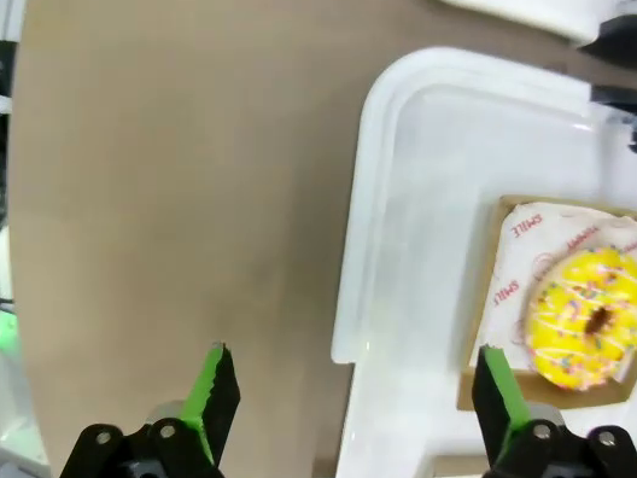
How much distance separates the camera from the yellow donut located at (590, 320)?
A. 161 centimeters
B. 23 centimeters
C. 44 centimeters
D. 84 centimeters
B.
What's the depth to pixel (218, 273)?
A. 38 centimeters
B. 26 centimeters
C. 54 centimeters
D. 18 centimeters
B.
Estimate how far the yellow donut located at (590, 320) lies from pixel (605, 315) in the physical scene. Roughly is fine.
1 centimeter
